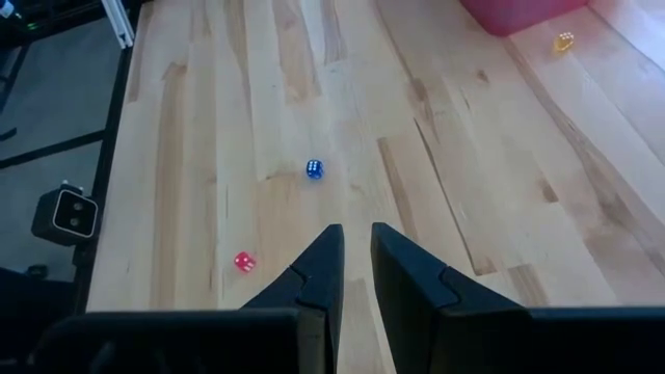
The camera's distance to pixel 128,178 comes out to 0.40 meters.
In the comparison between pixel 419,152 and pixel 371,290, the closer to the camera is pixel 371,290.
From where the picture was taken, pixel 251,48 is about 0.46 meters away.
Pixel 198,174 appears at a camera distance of 0.38 meters.
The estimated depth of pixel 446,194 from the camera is 0.31 meters.
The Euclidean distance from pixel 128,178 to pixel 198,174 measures 0.09 meters.
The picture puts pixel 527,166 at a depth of 0.30 meters.
